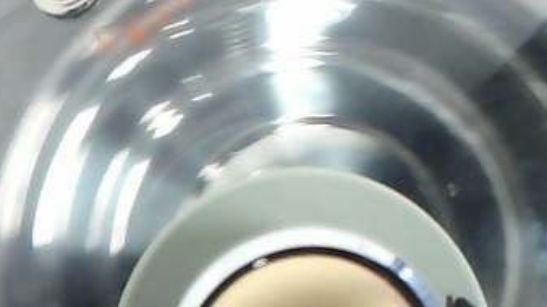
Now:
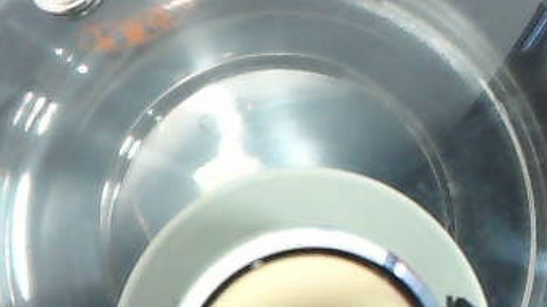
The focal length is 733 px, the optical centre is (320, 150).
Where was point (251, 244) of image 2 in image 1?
moved
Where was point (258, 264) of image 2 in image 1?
moved
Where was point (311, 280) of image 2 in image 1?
moved
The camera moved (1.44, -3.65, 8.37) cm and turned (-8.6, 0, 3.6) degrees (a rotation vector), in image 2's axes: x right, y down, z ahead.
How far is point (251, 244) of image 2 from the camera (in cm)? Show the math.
Match in image 1: it moved, so can't triangulate
Estimated depth ≈ 11.2 cm
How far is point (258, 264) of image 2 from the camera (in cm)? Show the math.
Match in image 1: it moved, so can't triangulate
Estimated depth ≈ 11.1 cm
